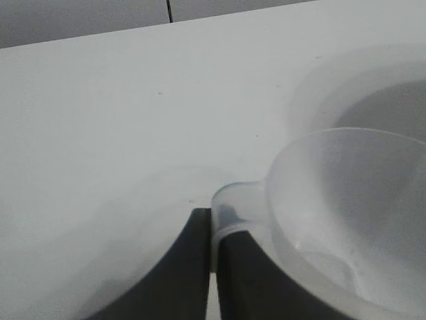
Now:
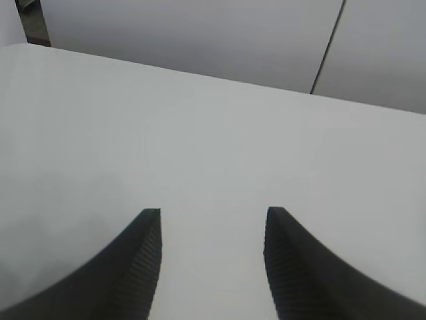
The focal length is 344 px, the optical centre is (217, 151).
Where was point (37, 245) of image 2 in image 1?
out of view
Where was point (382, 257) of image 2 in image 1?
[250, 170]
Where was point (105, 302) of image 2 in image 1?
on the gripper
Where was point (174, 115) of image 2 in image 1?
out of view
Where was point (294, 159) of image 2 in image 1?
[141, 104]
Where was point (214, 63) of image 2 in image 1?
[50, 35]
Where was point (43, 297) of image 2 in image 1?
on the gripper
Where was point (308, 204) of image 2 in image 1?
[161, 146]
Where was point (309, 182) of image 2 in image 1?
[160, 122]
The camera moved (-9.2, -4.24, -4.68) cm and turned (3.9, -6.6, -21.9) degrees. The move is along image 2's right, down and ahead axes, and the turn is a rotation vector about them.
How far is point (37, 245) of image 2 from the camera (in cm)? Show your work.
In image 1: out of view, so can't triangulate
Estimated depth: about 25.0 cm
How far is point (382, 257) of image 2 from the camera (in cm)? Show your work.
In image 1: (250, 170)
Lens distortion: small
With the camera's turn undone = (250, 170) rotated by (-3.9, 6.6, 21.9) degrees = (276, 212)
Shift in x = 276 - 382 = -106 px
Pixels from centre = 276 - 217 = 59 px
Depth = (focal length * move right - pixels from centre * move ahead) / shift = (344 * (-9.2) - 59 * (-4.68)) / (-106) = (-3164.8 - (-276.12)) / (-106) = -2888.68 / (-106) = 27.3 cm
